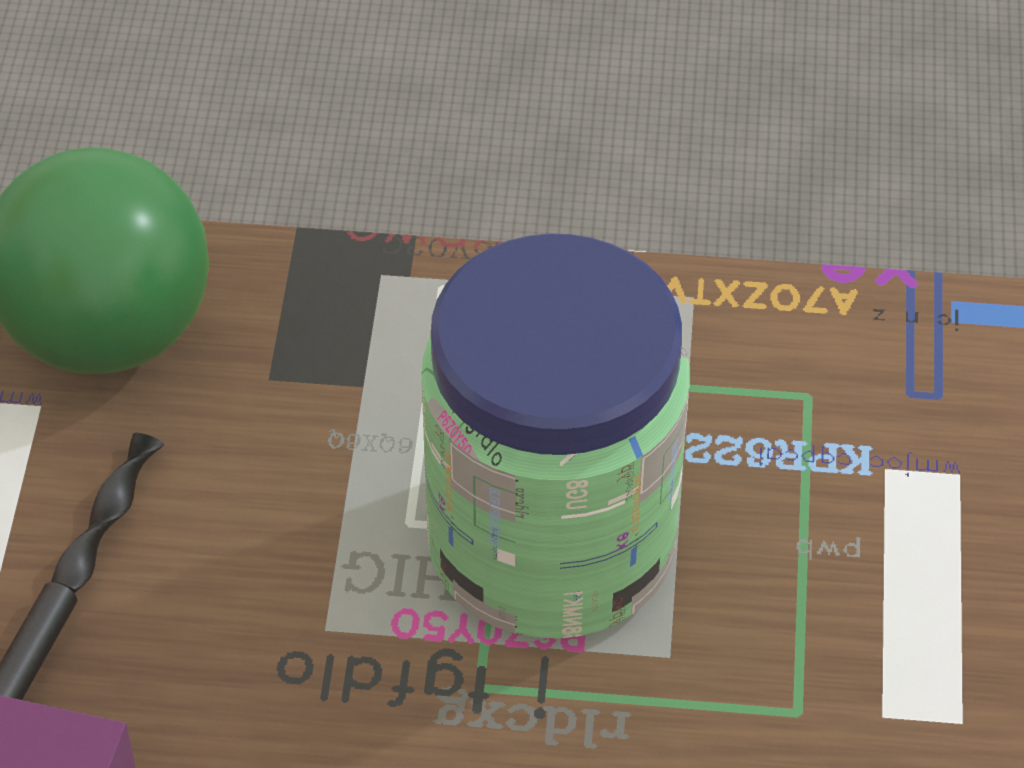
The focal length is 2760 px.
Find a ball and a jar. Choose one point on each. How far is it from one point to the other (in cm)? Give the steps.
Ball: pixel (98, 260), depth ~ 78.1 cm
Jar: pixel (554, 434), depth ~ 69.6 cm
Offset in the image plane ~ 13.6 cm
Depth offset = 78.1 - 69.6 = 8.5 cm
Distance = sqrt(offset in the image plane**2 + depth offset**2) = sqrt(13.6**2 + 8.5**2) = 16.0 cm
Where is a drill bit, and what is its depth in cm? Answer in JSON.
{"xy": [71, 574], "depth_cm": 77.7}
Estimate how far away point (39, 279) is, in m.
0.783
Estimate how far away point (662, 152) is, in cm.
216.3
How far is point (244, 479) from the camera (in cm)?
80.6
